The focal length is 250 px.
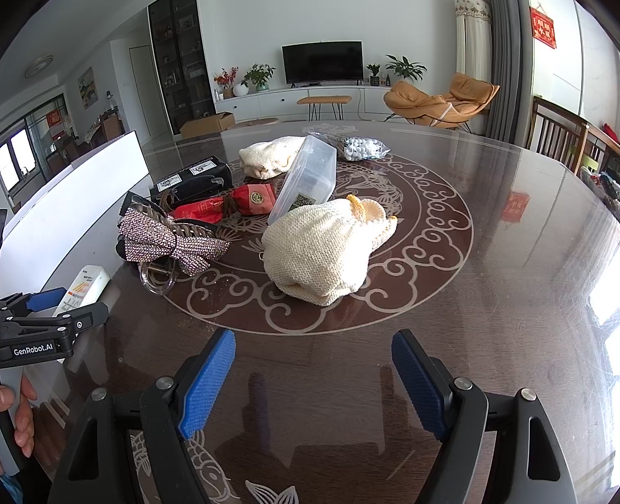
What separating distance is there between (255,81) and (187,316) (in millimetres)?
3159

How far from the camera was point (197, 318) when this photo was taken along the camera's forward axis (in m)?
0.159

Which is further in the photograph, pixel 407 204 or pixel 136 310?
pixel 407 204

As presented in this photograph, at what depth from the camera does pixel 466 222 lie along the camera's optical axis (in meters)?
0.213

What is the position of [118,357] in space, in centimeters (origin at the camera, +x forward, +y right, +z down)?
(13.4, -14.3, 7.6)

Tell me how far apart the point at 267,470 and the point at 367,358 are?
0.083m

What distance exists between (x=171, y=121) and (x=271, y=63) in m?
1.714

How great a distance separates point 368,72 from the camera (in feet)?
7.251

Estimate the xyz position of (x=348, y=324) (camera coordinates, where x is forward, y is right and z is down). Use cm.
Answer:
(14.7, 2.4, 4.4)

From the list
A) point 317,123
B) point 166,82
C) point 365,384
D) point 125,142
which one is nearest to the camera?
point 365,384

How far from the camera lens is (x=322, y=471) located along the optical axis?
0.085 meters

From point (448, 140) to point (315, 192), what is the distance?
0.398 m

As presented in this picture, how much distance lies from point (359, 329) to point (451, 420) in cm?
9.1

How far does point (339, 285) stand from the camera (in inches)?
5.41

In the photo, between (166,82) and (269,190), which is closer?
(269,190)

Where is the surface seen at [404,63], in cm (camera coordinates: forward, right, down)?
(197.5, 98.7, -202.6)

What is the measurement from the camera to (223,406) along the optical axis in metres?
0.113

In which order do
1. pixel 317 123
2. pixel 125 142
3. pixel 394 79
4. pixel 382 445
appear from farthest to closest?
1. pixel 394 79
2. pixel 317 123
3. pixel 125 142
4. pixel 382 445

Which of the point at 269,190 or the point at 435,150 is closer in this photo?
the point at 269,190

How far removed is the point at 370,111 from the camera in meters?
2.359

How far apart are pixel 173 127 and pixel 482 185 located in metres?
3.932

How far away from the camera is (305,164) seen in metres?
0.179

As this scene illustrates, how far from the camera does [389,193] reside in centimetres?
25.7
